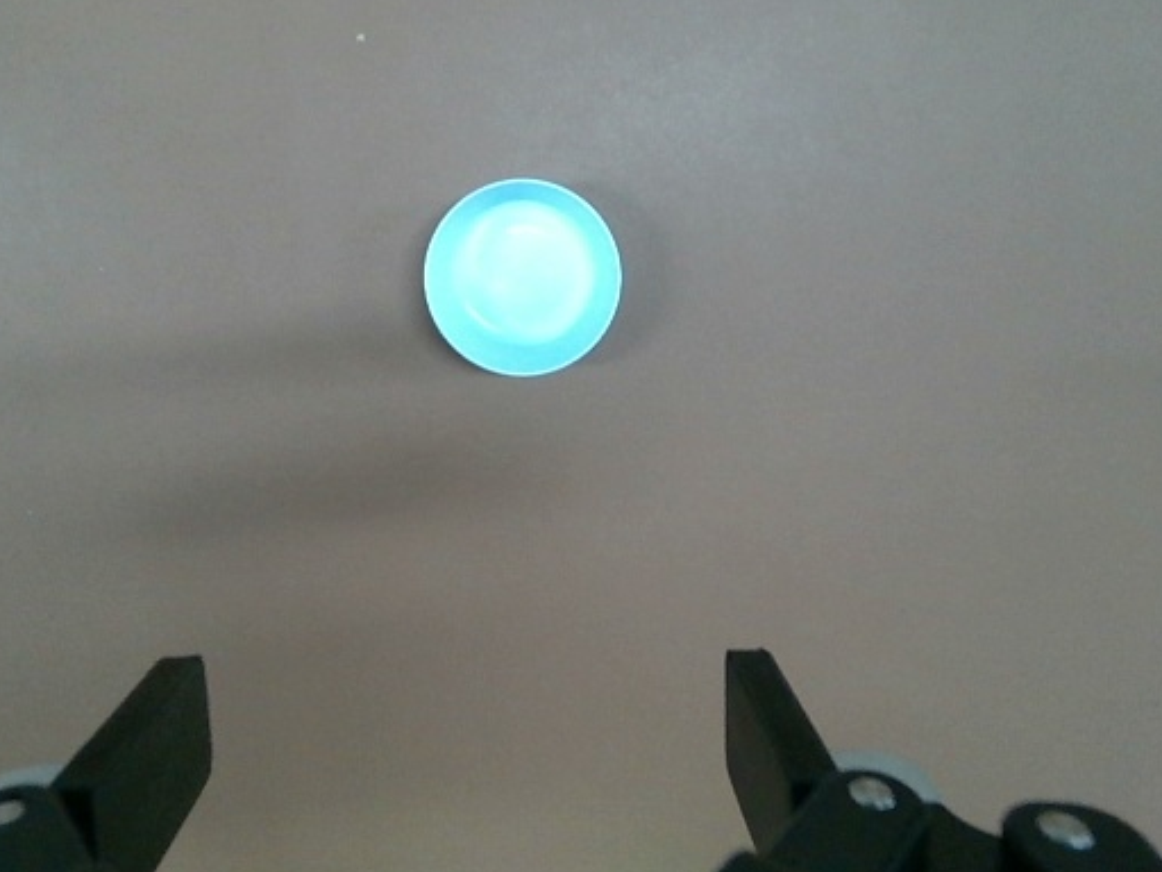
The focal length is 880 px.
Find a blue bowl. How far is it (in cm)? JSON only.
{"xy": [523, 264], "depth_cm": 57.2}
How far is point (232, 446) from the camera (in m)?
0.597
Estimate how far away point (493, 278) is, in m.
0.573
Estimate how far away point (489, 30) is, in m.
0.550
